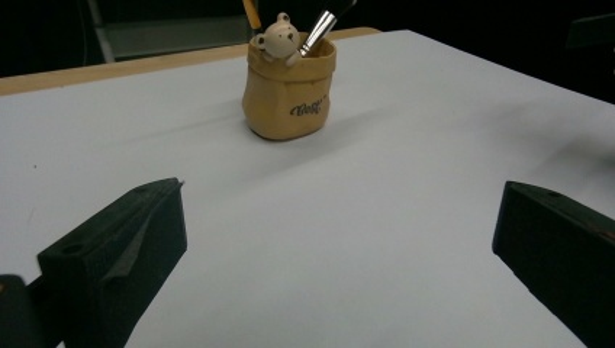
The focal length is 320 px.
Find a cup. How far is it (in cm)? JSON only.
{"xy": [287, 100], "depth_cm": 26.7}
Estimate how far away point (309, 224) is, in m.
0.223
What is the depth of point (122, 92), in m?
0.338
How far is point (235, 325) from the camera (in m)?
0.164
